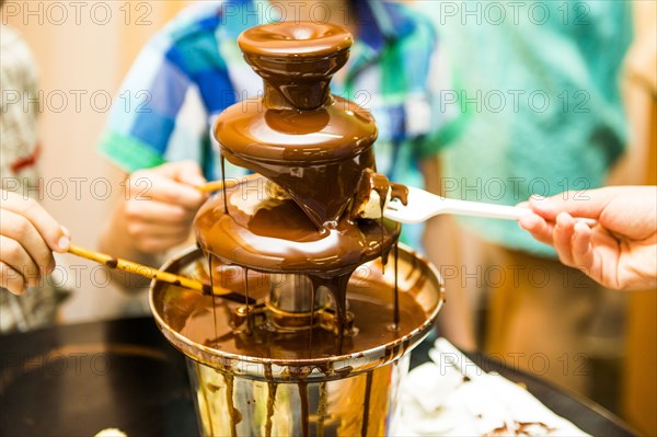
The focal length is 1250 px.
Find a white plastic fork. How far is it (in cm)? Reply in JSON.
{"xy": [440, 204], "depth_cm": 82.9}
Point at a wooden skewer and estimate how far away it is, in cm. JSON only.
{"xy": [156, 274], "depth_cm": 82.6}
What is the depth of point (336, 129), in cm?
75.7
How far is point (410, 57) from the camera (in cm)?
121.6
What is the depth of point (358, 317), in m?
0.83
